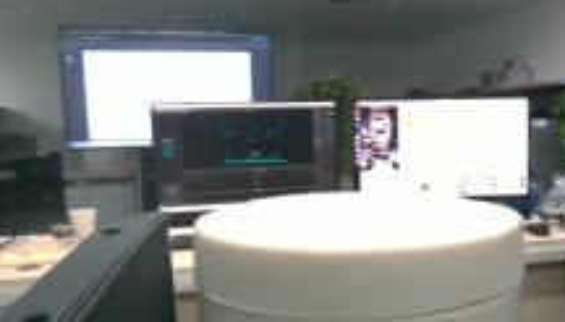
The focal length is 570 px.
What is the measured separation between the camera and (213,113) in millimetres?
1647

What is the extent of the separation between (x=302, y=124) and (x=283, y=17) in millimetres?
3873

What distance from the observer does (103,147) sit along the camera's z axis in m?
3.771

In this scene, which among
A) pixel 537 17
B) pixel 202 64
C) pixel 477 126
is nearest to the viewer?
pixel 477 126

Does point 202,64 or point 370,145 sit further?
point 202,64

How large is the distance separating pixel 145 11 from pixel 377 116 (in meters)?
4.145

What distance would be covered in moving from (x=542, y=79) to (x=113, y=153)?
3.628m

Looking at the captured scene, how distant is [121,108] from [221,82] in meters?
0.646

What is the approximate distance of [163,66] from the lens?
146.40 inches

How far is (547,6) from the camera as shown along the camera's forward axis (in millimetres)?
4810

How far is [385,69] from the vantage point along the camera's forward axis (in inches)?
235.96

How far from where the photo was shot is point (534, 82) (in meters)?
4.956

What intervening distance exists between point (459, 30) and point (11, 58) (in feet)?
14.394

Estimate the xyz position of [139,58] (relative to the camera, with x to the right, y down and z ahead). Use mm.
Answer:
(-878, -630, 3718)

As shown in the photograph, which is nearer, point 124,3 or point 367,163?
point 367,163

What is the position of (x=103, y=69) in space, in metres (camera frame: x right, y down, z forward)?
(-1.105, -0.563, 3.727)

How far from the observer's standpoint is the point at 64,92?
12.309 ft

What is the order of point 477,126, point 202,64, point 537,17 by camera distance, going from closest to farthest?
point 477,126, point 202,64, point 537,17

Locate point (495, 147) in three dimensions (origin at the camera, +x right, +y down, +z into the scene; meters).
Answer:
(0.644, -0.040, 1.665)

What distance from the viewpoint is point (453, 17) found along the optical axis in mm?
5232

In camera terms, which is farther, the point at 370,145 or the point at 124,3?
the point at 124,3

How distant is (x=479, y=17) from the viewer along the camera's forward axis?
17.145 feet

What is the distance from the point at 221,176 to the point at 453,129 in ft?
2.294
